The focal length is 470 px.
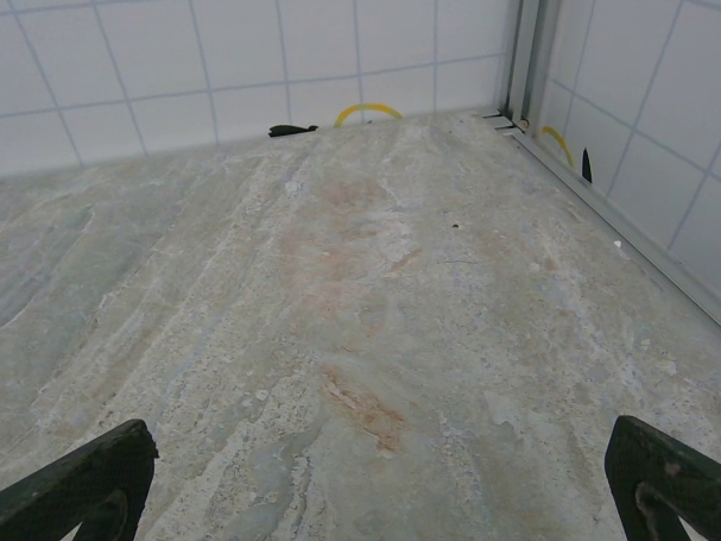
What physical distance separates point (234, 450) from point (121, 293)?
0.451ft

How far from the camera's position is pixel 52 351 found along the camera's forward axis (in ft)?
0.819

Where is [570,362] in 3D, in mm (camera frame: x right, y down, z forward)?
(103, 45, 224)

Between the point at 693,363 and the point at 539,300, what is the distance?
77 mm

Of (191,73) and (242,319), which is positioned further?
(191,73)

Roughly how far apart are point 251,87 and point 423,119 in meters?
0.167

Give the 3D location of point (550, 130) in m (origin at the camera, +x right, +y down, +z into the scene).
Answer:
(0.198, -0.146, 0.480)

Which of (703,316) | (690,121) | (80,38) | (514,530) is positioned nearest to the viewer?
(514,530)

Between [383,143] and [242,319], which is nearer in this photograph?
[242,319]

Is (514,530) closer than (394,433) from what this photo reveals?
Yes

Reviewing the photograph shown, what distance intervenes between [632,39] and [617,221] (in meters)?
0.150

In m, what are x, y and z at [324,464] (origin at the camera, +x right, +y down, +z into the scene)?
(-0.015, 0.081, 0.193)

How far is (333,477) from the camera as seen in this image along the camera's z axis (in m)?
0.189

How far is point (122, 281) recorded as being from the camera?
0.952 ft

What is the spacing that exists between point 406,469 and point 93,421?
0.146 metres

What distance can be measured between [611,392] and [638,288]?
80 mm

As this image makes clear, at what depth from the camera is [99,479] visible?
0.258 ft

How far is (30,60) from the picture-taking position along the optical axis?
395 millimetres

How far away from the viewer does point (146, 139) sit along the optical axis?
0.455m

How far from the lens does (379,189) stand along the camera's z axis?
35.4 centimetres

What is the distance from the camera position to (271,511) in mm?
180

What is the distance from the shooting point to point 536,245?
0.293 meters

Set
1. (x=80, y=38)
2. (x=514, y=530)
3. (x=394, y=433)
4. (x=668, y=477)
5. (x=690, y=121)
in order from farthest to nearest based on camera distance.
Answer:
(x=80, y=38) > (x=690, y=121) > (x=394, y=433) > (x=514, y=530) > (x=668, y=477)
